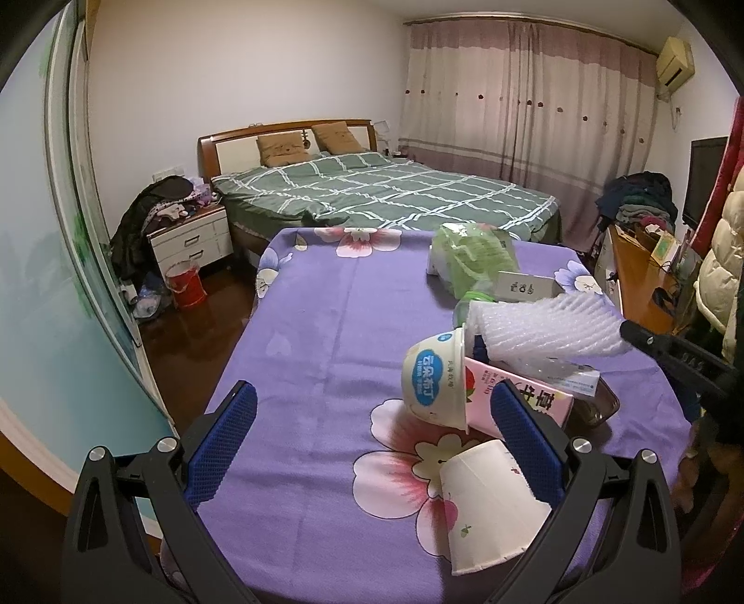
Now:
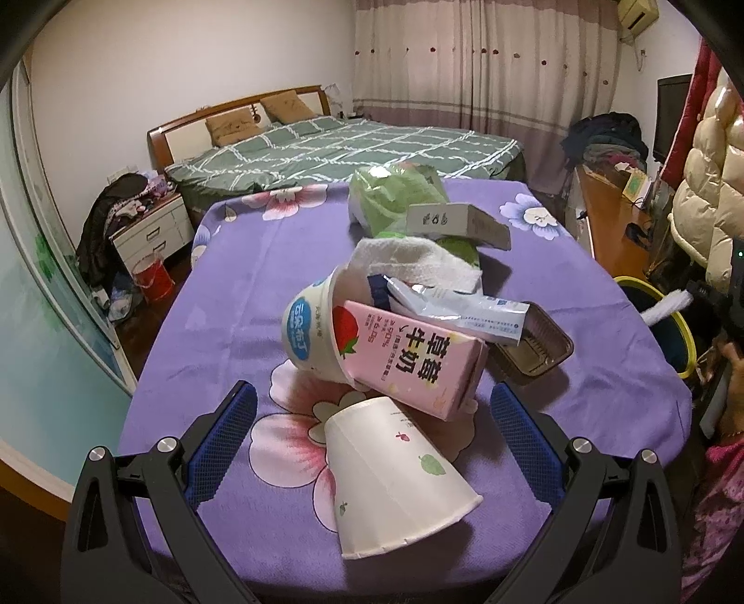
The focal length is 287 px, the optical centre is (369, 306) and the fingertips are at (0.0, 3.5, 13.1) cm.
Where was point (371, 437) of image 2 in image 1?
[495, 472]
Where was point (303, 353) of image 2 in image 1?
[428, 399]
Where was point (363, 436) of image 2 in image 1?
[488, 471]
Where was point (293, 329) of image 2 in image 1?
[420, 377]
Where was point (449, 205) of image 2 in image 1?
[536, 277]
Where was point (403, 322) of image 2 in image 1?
[517, 379]
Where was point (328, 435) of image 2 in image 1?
[450, 471]
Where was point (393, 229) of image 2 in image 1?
[479, 290]
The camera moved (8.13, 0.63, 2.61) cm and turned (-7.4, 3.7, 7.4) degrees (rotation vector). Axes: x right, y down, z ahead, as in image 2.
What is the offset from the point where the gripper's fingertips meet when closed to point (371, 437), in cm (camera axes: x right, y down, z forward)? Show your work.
In image 1: (495, 472)
Lens distortion: too large to triangulate
Estimated depth ≈ 14.0 cm
Right of the camera ≈ 0.1 cm
Down from the camera ≈ 7.0 cm
Offset = (right, down, depth) − fingertips = (0.1, 7.0, 14.0) − (0.0, 3.5, 13.1) = (0.1, 3.5, 0.9) cm
Would the fingertips close on that exact spot? no
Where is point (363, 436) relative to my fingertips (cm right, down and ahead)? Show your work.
In image 1: (488, 471)
Lens distortion: too large to triangulate
Estimated depth ≈ 14.1 cm
Right of the camera ≈ -0.3 cm
Down from the camera ≈ 6.9 cm
Offset = (right, down, depth) − fingertips = (-0.3, 6.9, 14.1) − (0.0, 3.5, 13.1) = (-0.3, 3.4, 1.0) cm
Would the fingertips close on that exact spot? no
